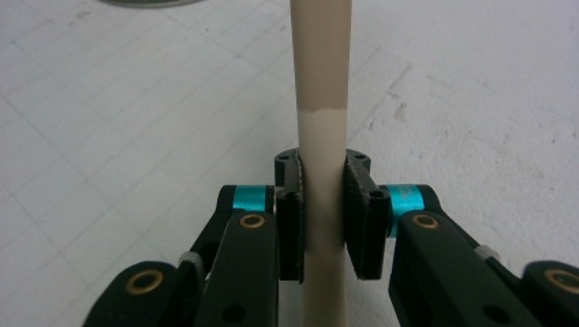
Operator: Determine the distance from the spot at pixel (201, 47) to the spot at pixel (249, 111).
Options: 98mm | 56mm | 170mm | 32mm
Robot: 56mm
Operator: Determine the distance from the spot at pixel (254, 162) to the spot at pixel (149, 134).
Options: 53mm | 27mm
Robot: 53mm
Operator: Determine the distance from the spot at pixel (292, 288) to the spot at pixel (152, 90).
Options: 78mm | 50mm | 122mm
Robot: 122mm
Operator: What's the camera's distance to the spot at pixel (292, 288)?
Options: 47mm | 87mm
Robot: 87mm
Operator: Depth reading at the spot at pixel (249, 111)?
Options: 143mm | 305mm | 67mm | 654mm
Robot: 143mm
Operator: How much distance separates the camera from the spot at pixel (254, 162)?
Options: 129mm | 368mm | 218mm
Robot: 129mm
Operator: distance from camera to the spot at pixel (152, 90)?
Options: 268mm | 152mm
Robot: 152mm
